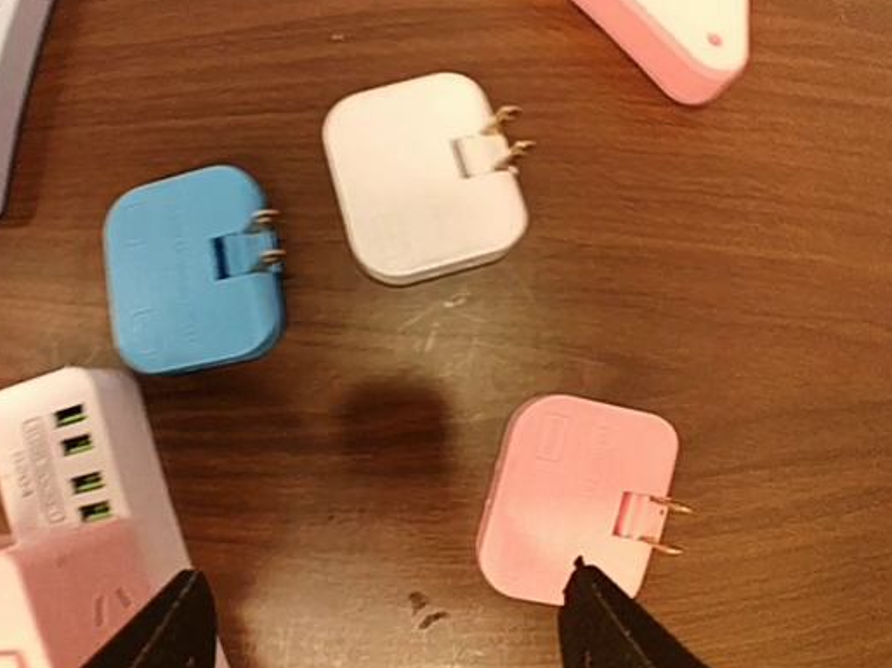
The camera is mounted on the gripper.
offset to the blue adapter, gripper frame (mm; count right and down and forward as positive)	[-63, -27, +114]
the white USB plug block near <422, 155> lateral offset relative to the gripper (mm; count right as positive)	+12
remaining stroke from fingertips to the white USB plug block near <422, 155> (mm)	124
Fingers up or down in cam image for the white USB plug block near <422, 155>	up
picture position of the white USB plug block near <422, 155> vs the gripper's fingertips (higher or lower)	higher
